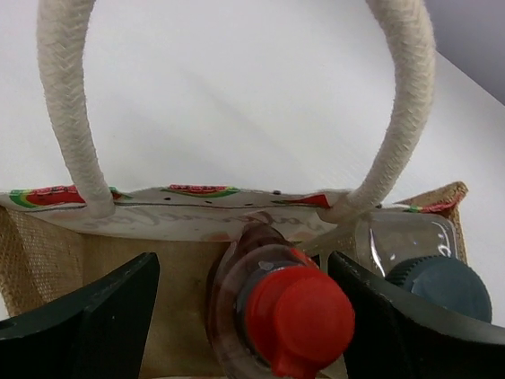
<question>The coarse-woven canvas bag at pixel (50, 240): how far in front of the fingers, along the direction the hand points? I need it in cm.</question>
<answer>around 3.4 cm</answer>
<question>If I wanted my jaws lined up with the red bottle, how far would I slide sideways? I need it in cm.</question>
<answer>1.0 cm to the right</answer>
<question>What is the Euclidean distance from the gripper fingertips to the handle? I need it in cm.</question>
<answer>around 10.2 cm</answer>
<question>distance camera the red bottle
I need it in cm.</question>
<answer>around 8.2 cm</answer>
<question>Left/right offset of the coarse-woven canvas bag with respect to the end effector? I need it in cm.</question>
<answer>10.7 cm to the left</answer>
